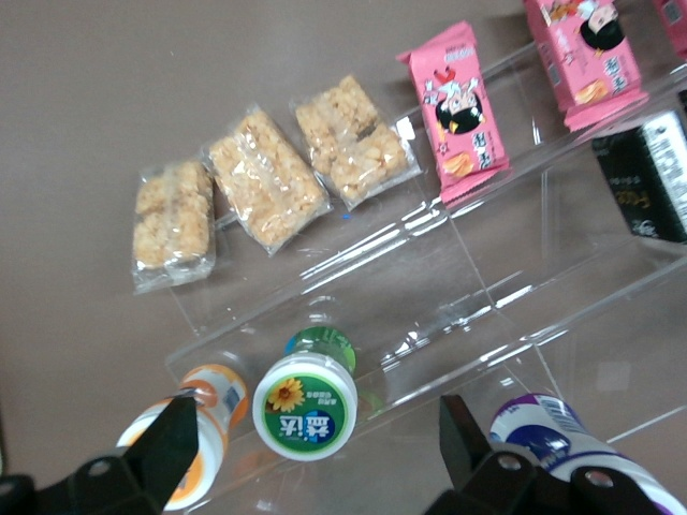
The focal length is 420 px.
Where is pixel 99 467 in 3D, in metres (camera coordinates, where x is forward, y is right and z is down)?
(0.095, -0.058, 0.049)

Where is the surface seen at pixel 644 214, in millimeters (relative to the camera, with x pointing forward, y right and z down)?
(249, 180, -27)

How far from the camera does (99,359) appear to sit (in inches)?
15.56

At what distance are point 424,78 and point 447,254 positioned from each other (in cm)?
15.2

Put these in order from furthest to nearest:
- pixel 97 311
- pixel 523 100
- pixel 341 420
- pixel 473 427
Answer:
pixel 97 311 → pixel 523 100 → pixel 341 420 → pixel 473 427

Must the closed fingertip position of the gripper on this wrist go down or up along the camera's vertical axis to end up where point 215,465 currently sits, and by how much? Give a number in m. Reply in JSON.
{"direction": "down", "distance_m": 0.060}

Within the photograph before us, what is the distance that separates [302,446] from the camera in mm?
219

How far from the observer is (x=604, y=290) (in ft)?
1.220

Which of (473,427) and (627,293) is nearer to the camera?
(473,427)

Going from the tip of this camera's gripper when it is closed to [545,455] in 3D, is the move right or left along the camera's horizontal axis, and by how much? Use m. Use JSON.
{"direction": "right", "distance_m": 0.097}

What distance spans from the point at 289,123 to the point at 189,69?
0.103m

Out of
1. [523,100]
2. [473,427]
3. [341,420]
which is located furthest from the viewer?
[523,100]

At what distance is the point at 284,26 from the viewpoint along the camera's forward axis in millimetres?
364

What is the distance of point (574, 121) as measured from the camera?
1.019 ft

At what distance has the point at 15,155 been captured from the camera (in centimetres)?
38.2

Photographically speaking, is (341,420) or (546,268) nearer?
(341,420)

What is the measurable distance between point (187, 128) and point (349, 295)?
0.696 ft

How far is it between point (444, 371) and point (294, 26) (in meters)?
0.341

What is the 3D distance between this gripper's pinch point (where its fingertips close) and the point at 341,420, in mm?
70

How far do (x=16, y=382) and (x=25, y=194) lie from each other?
183 mm

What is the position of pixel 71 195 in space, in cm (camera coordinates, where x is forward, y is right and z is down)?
(38.3, -25.9, -5.8)

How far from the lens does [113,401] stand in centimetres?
39.8

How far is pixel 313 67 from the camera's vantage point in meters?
0.366

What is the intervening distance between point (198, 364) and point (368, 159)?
24.8 centimetres

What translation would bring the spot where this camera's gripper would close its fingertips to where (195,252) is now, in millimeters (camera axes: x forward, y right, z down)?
(172, -111, -58)

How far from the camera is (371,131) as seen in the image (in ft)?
1.091

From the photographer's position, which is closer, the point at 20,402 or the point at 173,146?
the point at 173,146
